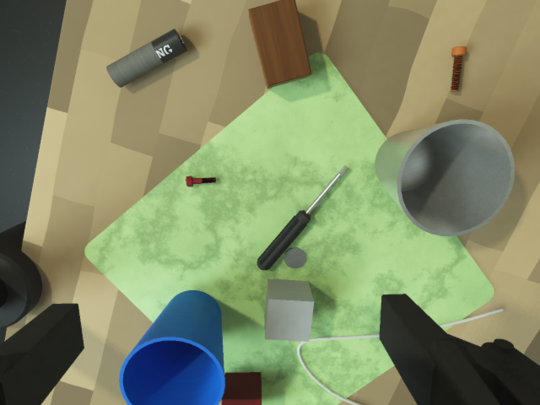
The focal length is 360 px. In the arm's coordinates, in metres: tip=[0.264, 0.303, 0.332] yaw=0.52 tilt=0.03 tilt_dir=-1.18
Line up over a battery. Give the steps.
Battery: at (147, 58)
Spot straight below the gripper: (248, 186)
Offset right in the picture ≈ -0.086 m
Offset up in the picture ≈ 0.120 m
Picture right, in the arm's axes = (cos(yaw), sin(yaw)) = (cos(0.52), sin(0.52)) = (0.868, 0.497)
Picture up, in the arm's axes = (-sin(yaw), cos(yaw)) = (-0.497, 0.868)
Move = offset right * picture right + offset up * picture up = -0.086 * (0.868, 0.497) + 0.120 * (-0.497, 0.868) = (-0.134, 0.061) m
New position = tip + move = (0.264, 0.303) + (-0.134, 0.061) = (0.130, 0.364) m
Length of the move = sqrt((-0.134)^2 + 0.061^2) = 0.147 m
Lined up already (within 0.02 m)? 0.147 >= 0.02, so no
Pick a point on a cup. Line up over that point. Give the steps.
Cup: at (178, 360)
Spot straight below the gripper: (248, 186)
Offset right in the picture ≈ -0.075 m
Offset up in the picture ≈ -0.173 m
Picture right, in the arm's axes = (cos(yaw), sin(yaw)) = (cos(0.52), sin(0.52)) = (0.868, 0.497)
Picture up, in the arm's axes = (-sin(yaw), cos(yaw)) = (-0.497, 0.868)
Move = offset right * picture right + offset up * picture up = -0.075 * (0.868, 0.497) + (-0.173) * (-0.497, 0.868) = (0.021, -0.187) m
New position = tip + move = (0.264, 0.303) + (0.021, -0.187) = (0.285, 0.116) m
Length of the move = sqrt(0.021^2 + (-0.187)^2) = 0.188 m
Lined up already (within 0.02 m)? 0.188 >= 0.02, so no
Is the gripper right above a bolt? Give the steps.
Bolt: at (199, 180)
Spot straight below the gripper: (248, 186)
Offset right in the picture ≈ -0.048 m
Offset up in the picture ≈ 0.008 m
Picture right, in the arm's axes = (cos(yaw), sin(yaw)) = (cos(0.52), sin(0.52)) = (0.868, 0.497)
Picture up, in the arm's axes = (-sin(yaw), cos(yaw)) = (-0.497, 0.868)
Move = offset right * picture right + offset up * picture up = -0.048 * (0.868, 0.497) + 0.008 * (-0.497, 0.868) = (-0.046, -0.017) m
New position = tip + move = (0.264, 0.303) + (-0.046, -0.017) = (0.218, 0.286) m
Length of the move = sqrt((-0.046)^2 + (-0.017)^2) = 0.049 m
Lined up (within 0.02 m)? 0.049 >= 0.02, so no
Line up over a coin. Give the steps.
Coin: at (294, 257)
Spot straight below the gripper: (248, 186)
Offset right in the picture ≈ 0.048 m
Offset up in the picture ≈ -0.077 m
Picture right, in the arm's axes = (cos(yaw), sin(yaw)) = (cos(0.52), sin(0.52)) = (0.868, 0.497)
Picture up, in the arm's axes = (-sin(yaw), cos(yaw)) = (-0.497, 0.868)
Move = offset right * picture right + offset up * picture up = 0.048 * (0.868, 0.497) + (-0.077) * (-0.497, 0.868) = (0.080, -0.043) m
New position = tip + move = (0.264, 0.303) + (0.080, -0.043) = (0.344, 0.260) m
Length of the move = sqrt(0.080^2 + (-0.043)^2) = 0.091 m
Lined up already (within 0.02 m)? 0.091 >= 0.02, so no
